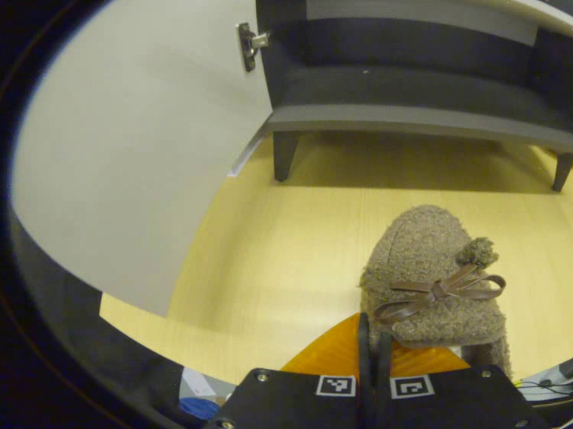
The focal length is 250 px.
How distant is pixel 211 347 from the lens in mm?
170

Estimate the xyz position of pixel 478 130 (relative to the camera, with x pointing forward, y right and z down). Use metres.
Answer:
(0.142, 0.152, -0.080)

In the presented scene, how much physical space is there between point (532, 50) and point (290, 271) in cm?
49.3

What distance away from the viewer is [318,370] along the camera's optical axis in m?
0.078

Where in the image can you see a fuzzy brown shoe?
(431, 287)

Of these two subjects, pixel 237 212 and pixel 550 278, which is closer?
pixel 550 278

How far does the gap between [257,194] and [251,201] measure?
1.3 cm

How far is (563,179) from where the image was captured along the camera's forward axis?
0.465ft

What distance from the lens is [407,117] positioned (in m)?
0.166

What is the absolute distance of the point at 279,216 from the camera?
0.236 meters

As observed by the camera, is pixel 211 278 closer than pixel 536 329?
No

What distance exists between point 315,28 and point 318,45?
0.034 m

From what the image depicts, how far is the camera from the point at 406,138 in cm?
26.4

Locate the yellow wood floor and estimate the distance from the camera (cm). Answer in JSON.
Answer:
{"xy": [276, 256], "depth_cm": 20.9}

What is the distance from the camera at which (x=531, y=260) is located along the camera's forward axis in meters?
0.123

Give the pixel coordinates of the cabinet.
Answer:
(428, 104)

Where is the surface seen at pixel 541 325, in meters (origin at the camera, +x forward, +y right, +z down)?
(0.088, 0.178, 0.109)

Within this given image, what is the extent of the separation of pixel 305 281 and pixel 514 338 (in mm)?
173

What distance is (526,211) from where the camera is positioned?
0.151 m
